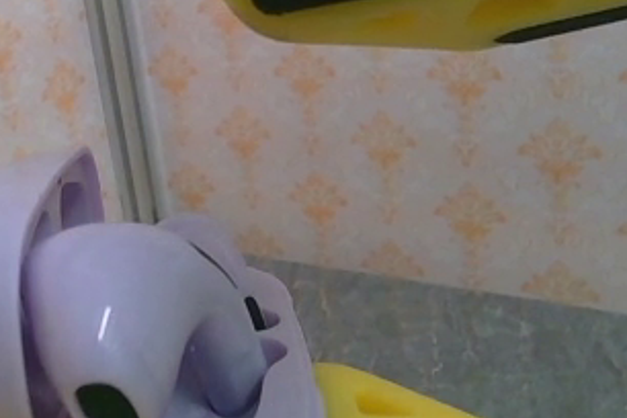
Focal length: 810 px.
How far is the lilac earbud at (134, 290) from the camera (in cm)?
7.1
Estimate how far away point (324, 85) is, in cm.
71.3
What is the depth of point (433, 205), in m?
0.69
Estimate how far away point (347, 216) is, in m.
0.74
